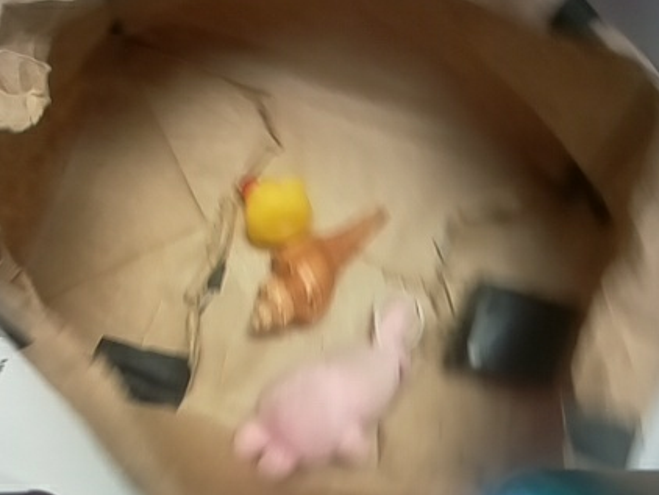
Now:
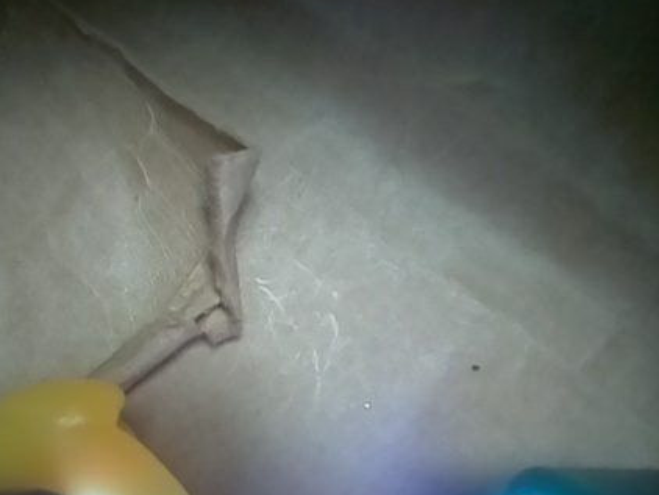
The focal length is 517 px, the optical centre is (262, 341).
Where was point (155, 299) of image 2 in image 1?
[240, 143]
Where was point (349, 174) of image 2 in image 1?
[288, 85]
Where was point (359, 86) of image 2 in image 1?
[283, 56]
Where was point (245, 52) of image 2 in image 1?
[243, 56]
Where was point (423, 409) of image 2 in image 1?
[334, 153]
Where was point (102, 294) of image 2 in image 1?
[224, 147]
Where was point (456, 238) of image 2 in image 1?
[329, 95]
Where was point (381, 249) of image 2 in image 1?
[306, 106]
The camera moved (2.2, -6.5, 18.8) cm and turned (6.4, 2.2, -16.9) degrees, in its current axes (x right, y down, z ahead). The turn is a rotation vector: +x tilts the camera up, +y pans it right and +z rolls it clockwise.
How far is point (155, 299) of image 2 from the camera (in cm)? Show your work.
Same point in image 1: (240, 143)
Lens distortion: small
With the camera's turn undone = (240, 143) rotated by (-6.4, -2.2, 16.9) degrees = (270, 205)
Parallax in x = 270 - 155 = 115 px
Pixels from centre = 270 - 262 = 8 px
Depth = (focal length * move right - pixels from centre * move ahead) / parallax = (517 * 2.2 - 8 * 18.8) / 115 = (1137.4 - 150.4) / 115 = 987 / 115 = 8.6 cm
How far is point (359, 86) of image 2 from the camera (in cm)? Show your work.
Same point in image 1: (283, 56)
Lens distortion: too large to triangulate
Depth ~ 8.6 cm
